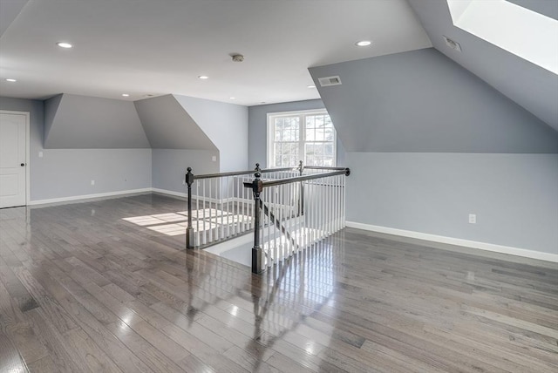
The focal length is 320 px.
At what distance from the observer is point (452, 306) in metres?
2.71

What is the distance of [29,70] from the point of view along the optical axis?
4453 mm

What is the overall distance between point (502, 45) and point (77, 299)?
12.8ft

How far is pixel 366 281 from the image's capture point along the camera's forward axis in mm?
3191

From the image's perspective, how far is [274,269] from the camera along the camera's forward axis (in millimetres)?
3486

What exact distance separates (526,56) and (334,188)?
10.4 feet

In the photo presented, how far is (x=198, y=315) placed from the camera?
2.49 m

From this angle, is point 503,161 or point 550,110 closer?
point 550,110

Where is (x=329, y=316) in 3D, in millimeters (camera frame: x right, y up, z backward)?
(394, -1025, -2496)

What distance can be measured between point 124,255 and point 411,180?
4.10m

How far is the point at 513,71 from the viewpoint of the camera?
8.34 ft

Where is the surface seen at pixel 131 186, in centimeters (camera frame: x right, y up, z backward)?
(-413, -1, -886)

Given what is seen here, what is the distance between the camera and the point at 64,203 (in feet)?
24.1

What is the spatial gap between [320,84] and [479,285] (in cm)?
308

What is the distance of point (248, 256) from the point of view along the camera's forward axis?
468 cm

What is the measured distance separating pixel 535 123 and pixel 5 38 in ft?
18.6

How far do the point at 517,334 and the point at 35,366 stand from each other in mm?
3220

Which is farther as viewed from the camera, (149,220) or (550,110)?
(149,220)

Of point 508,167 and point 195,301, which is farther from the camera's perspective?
point 508,167

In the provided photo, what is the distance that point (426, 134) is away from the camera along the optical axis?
4355 millimetres

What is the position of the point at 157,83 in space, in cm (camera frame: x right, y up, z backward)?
(-204, 173, -532)

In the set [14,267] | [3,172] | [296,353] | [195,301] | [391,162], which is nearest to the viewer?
[296,353]

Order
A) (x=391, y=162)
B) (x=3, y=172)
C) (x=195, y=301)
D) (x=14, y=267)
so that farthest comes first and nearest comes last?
(x=3, y=172)
(x=391, y=162)
(x=14, y=267)
(x=195, y=301)
